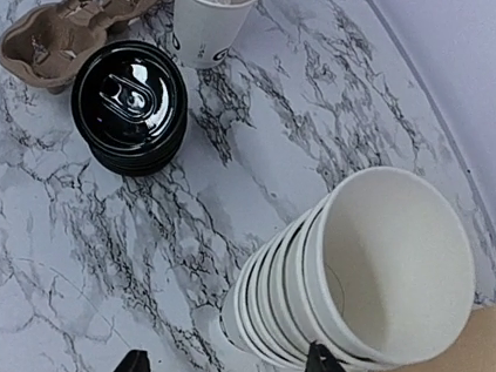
(1) After rotating the image 360 degrees, is the brown pulp cup carrier on the right or left of the black lid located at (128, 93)?
Solution: left
(2) Sweeping the brown pulp cup carrier away from the black lid means moving it which way in the image, left or right?
Solution: left
